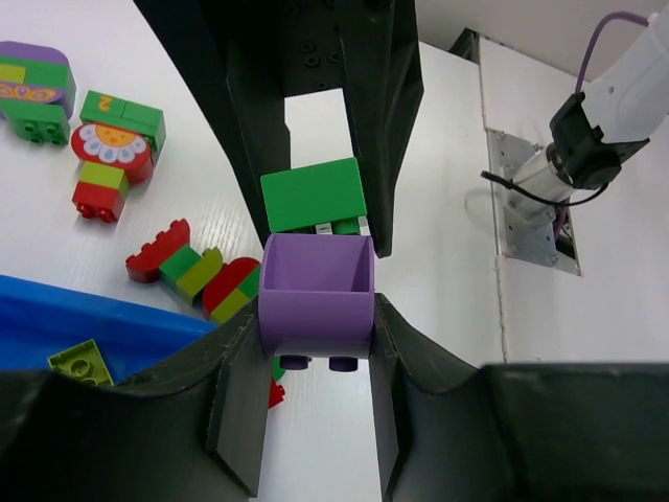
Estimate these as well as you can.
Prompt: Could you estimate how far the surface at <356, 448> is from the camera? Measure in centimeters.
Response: 36.4 centimeters.

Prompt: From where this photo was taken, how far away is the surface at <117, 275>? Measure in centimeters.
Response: 35.4 centimeters.

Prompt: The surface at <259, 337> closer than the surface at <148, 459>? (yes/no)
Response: No.

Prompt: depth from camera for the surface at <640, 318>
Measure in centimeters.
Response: 54.3 centimeters.

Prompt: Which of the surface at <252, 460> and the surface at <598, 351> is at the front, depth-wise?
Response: The surface at <252, 460>.

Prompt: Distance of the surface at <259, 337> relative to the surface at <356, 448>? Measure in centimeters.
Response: 29.2 centimeters.

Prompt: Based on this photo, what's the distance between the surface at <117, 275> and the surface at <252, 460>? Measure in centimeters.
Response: 30.3 centimeters.

